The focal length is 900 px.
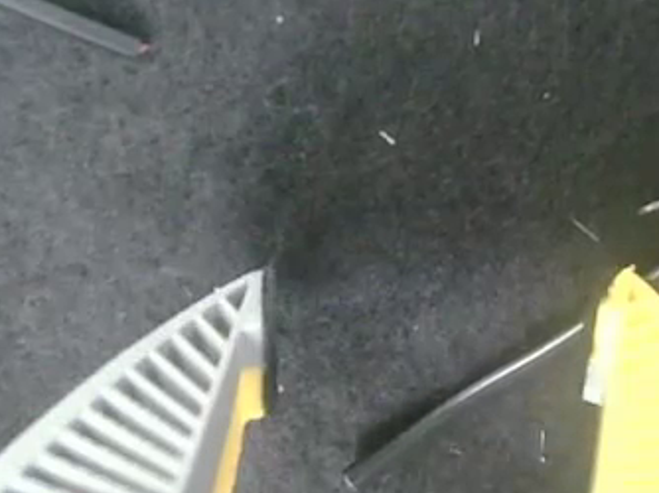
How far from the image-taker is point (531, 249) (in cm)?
12.8

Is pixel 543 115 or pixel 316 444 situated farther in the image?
pixel 316 444

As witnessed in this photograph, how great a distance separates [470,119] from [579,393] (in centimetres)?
4.7

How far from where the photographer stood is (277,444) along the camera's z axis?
0.14 m

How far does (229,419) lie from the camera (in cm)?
10.5

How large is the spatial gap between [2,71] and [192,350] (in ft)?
0.15

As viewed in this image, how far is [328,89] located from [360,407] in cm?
5.0

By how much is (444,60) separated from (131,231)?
0.163 ft

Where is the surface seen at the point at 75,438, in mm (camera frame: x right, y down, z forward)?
(-26, 19, 94)

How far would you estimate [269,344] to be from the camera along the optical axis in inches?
4.53

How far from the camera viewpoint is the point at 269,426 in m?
0.14

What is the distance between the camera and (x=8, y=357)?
0.14 metres

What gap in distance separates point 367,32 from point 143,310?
52 millimetres

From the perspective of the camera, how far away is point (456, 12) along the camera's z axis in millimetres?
114

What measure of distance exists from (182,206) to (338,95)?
0.03 meters

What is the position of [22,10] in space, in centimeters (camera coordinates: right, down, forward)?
(-3.9, -3.0, 11.5)

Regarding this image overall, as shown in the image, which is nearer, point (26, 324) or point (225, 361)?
point (225, 361)

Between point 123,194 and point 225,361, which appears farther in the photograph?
point 123,194

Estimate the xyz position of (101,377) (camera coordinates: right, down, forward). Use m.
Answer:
(-0.025, 0.014, 0.102)

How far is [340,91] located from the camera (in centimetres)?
11.9

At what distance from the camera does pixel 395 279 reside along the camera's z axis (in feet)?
0.43
